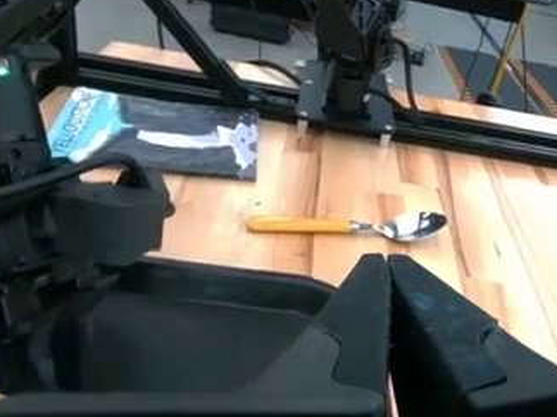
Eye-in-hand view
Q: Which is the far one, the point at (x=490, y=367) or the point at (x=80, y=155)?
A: The point at (x=80, y=155) is the farther one.
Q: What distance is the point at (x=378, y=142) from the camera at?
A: The point at (x=378, y=142) sits about 698 millimeters away.
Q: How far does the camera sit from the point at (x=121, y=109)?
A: 668 millimeters.
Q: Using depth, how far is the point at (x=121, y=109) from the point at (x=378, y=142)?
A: It's about 312 millimeters.
